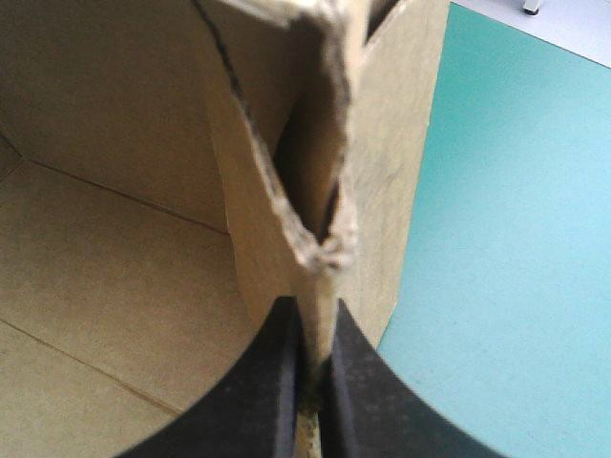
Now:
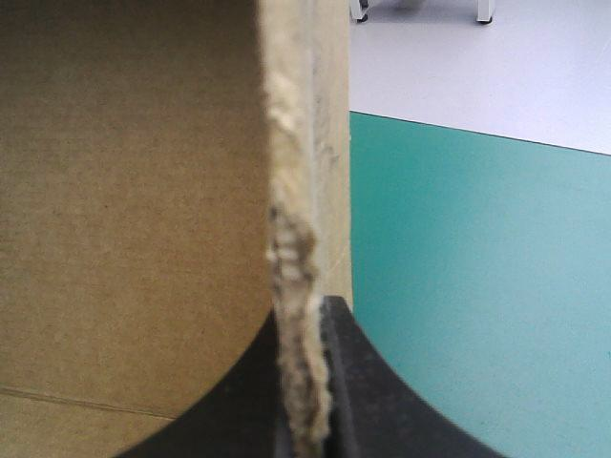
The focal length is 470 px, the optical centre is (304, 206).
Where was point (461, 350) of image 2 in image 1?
[408, 272]
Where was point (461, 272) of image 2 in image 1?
[441, 177]
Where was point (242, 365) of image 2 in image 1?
on the gripper
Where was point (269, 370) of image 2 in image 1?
on the gripper
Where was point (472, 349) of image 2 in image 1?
[423, 274]
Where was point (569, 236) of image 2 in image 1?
[600, 174]
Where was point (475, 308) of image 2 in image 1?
[445, 226]
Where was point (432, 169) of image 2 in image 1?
[445, 50]
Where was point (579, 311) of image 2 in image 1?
[587, 268]
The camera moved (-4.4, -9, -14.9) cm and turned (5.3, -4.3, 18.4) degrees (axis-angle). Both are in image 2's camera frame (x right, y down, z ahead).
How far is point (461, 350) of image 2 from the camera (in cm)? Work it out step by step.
In image 1: (408, 272)
Lens distortion: small
Corrected for the turn = (408, 272) rotated by (-5.3, 4.3, -18.4) degrees = (470, 275)
Parallax in y = 275 − 350 = -75 px
Pixels from centre = 275 − 206 = 69 px
Depth = (focal length × move down − pixels from centre × move ahead) ÷ parallax = (470 × (-9) − 69 × (-14.9)) ÷ (-75) = (-4230 − (-1028.1)) ÷ (-75) = -3201.9 ÷ (-75) = 42.7 cm
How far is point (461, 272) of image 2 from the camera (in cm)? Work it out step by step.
In image 1: (441, 177)
Lens distortion: small
Corrected for the turn = (441, 177) rotated by (-5.3, 4.3, -18.4) degrees = (469, 171)
Parallax in y = 171 − 272 = -101 px
Pixels from centre = 171 − 206 = -35 px
Depth = (focal length × move down − pixels from centre × move ahead) ÷ parallax = (470 × (-9) − (-35) × (-14.9)) ÷ (-101) = (-4230 − 521.5) ÷ (-101) = -4751.5 ÷ (-101) = 47.0 cm
